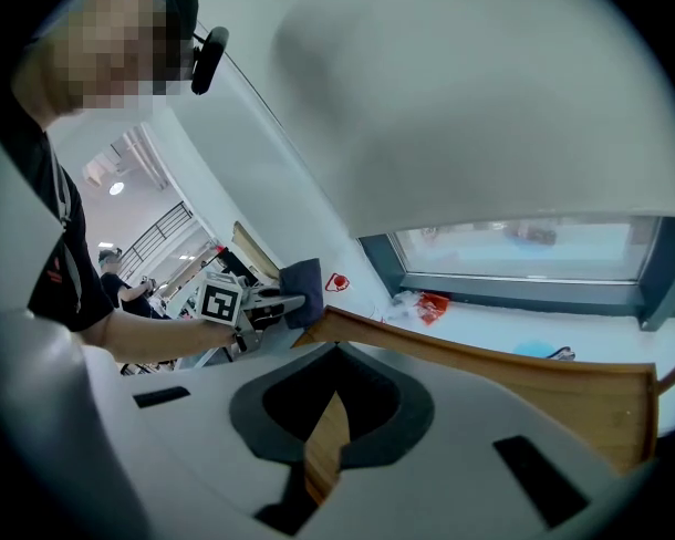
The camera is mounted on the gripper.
Prompt: Range to pixel (401, 120)? (Unit: centimetres) Round it.
Response: Roughly 20 centimeters from the viewpoint.

Prompt: I want to know how far pixel (424, 258) is from the camera. (Unit: centimetres) Round it.
Response: About 71 centimeters.

Prompt: Does pixel (354, 339) appear closer to the camera than pixel (400, 175) in this picture?
Response: no

